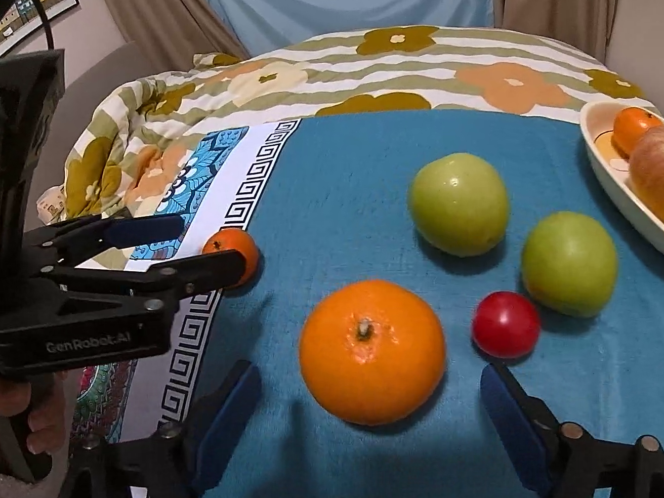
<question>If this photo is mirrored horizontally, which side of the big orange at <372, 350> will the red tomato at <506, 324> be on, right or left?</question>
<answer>Left.</answer>
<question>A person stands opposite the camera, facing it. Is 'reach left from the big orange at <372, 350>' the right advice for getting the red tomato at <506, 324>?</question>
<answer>Yes.</answer>
